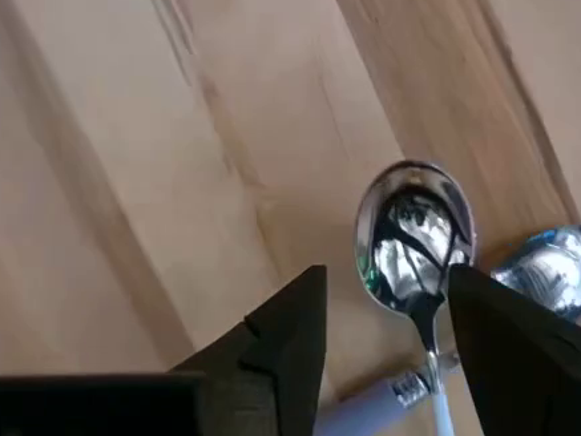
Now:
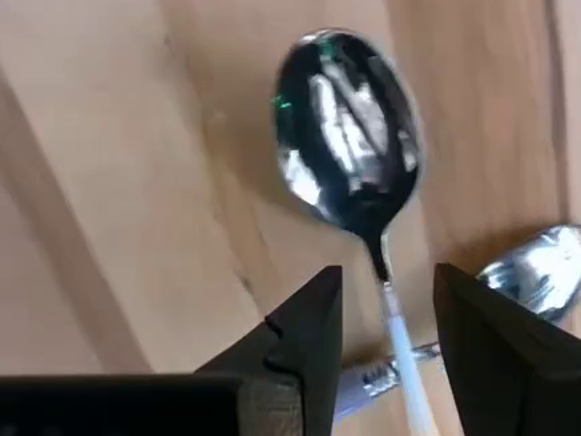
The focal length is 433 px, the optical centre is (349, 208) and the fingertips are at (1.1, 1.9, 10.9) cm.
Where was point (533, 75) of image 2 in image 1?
[518, 130]
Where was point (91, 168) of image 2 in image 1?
[181, 260]
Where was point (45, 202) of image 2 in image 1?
[148, 290]
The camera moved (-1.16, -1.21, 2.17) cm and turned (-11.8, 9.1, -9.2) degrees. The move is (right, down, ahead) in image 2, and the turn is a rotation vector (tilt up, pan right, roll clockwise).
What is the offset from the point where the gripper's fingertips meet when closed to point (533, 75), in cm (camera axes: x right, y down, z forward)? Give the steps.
In image 1: (518, 130)
Lens distortion: small
Without the rotation = (518, 130) rotated by (11.8, -9.1, 9.2) degrees = (467, 63)
Shift in x = 467 - 533 = -66 px
Pixels from centre = 467 - 349 = 118 px
Depth = (focal length * move right - pixels from centre * move ahead) / shift = (433 * (-1.16) - 118 * 2.17) / (-66) = (-502.28 - 256.06) / (-66) = -758.34 / (-66) = 11.5 cm
Right of the camera = (x - centre x) * depth / focal length = (533 - 349) * 11.5 / 433 = 4.9 cm
Down from the camera = (y - centre y) * depth / focal length = (75 - 208) * 11.5 / 433 = -3.5 cm
Offset = (right, down, depth) - fingertips = (4.9, -3.5, 11.5) - (1.1, 1.9, 10.9) = (3.8, -5.4, 0.6) cm
If I closed now, would that point be between the fingertips? no
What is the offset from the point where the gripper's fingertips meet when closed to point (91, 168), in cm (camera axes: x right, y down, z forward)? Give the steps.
In image 1: (181, 260)
Lens distortion: small
Without the rotation = (181, 260) rotated by (11.8, -9.1, 9.2) degrees = (96, 135)
Shift in y = 135 - 168 = -33 px
Pixels from centre = 135 - 208 = -73 px
Depth = (focal length * move down - pixels from centre * move ahead) / shift = (433 * (-1.21) - (-73) * 2.17) / (-33) = (-523.93 - (-158.41)) / (-33) = -365.52 / (-33) = 11.1 cm
Right of the camera = (x - centre x) * depth / focal length = (91 - 349) * 11.1 / 433 = -6.6 cm
Down from the camera = (y - centre y) * depth / focal length = (168 - 208) * 11.1 / 433 = -1.0 cm
Offset = (right, down, depth) - fingertips = (-6.6, -1.0, 11.1) - (1.1, 1.9, 10.9) = (-7.7, -2.9, 0.2) cm
If I closed now, would that point be between the fingertips? no
